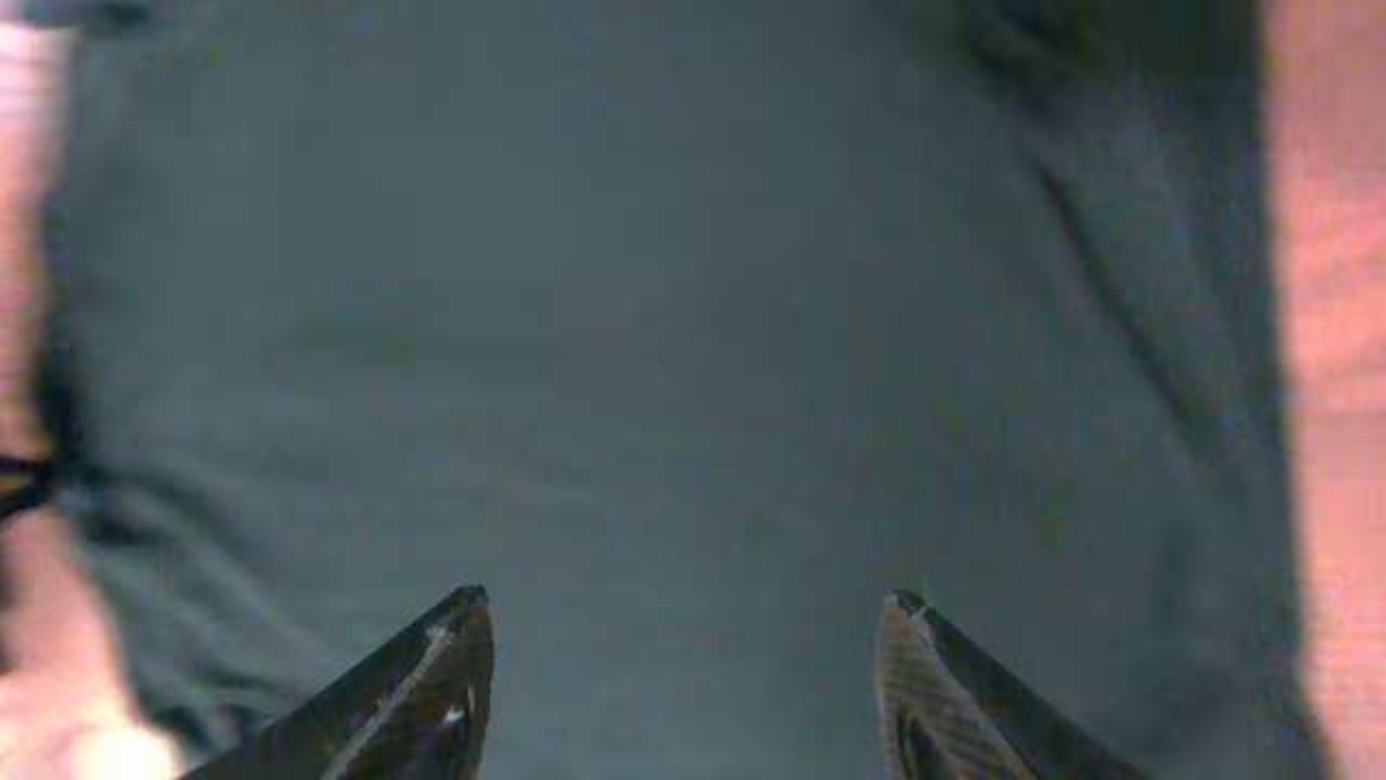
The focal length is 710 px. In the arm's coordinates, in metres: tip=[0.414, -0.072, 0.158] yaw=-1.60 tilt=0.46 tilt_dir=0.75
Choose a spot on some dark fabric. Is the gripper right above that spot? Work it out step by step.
Dark fabric: at (689, 317)
Where the gripper would land: (843, 436)
Error right in the picture ≈ -0.059 m
Error up in the picture ≈ 0.042 m
Picture right, in the arm's axes = (cos(yaw), sin(yaw)) = (cos(-1.60), sin(-1.60)) = (-0.029, -1.000)
Picture up, in the arm's axes = (-sin(yaw), cos(yaw)) = (1.000, -0.029)
Move = error right × picture right + error up × picture up = -0.059 × (-0.029, -1.000) + 0.042 × (1.000, -0.029) = (0.044, 0.058) m
Goal = tip + move = (0.414, -0.072) + (0.044, 0.058) = (0.458, -0.014) m
Distance to move = √(0.044² + 0.058²) = 0.073 m
Lined up (within 0.02 m)? 0.073 ≥ 0.02, so no
